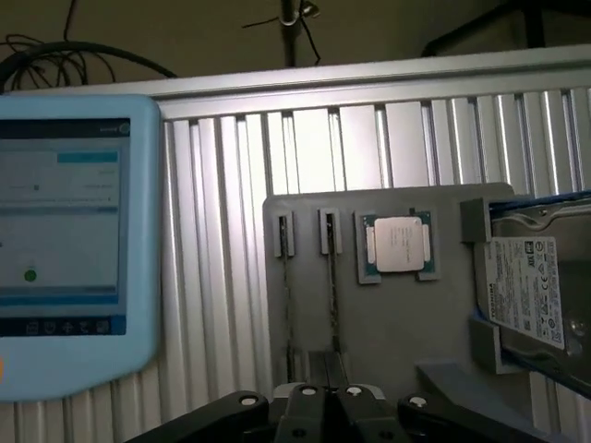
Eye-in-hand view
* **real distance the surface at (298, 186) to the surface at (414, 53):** 43.0 inches
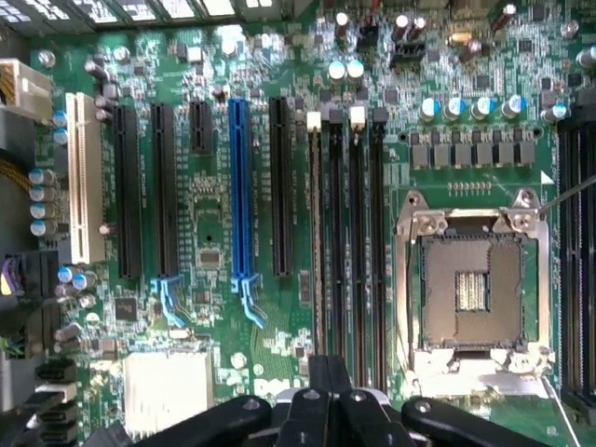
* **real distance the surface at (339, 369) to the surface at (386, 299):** 2.9 inches
